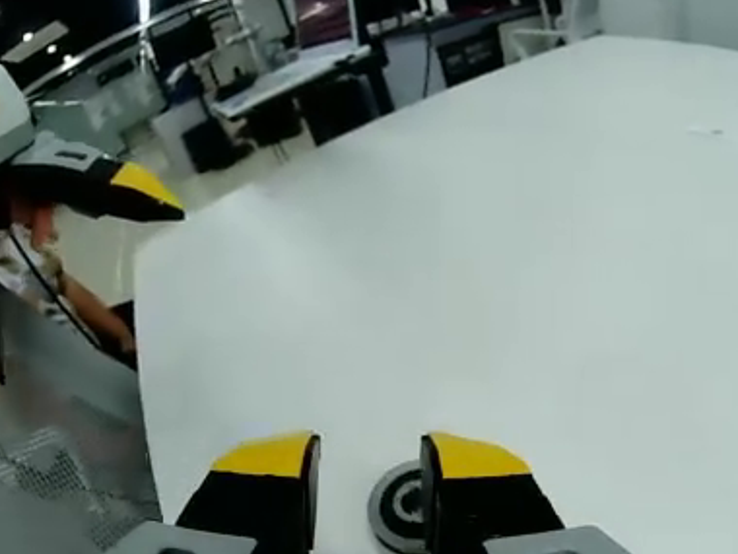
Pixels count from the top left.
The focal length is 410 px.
**Could you tell me how far apart pixel (414, 39) and pixel (624, 317) really are?
(a) 362.3cm (b) 190.1cm**
b

**pixel (307, 234) further from lens than pixel (414, 39)
(a) No (b) Yes**
a

**Depth estimate for pixel (309, 378), please.
(a) 24.1cm (b) 12.1cm (c) 48.1cm (d) 95.9cm**
a

**Is pixel (599, 4) set back farther from the camera than pixel (385, 226)?
(a) No (b) Yes**
b

**What distance is pixel (694, 135) from the camera at?
(a) 29.8cm (b) 58.8cm**
a

**How far from the camera would you say pixel (624, 317) is?
(a) 12.5cm (b) 19.6cm (c) 7.9cm**
b

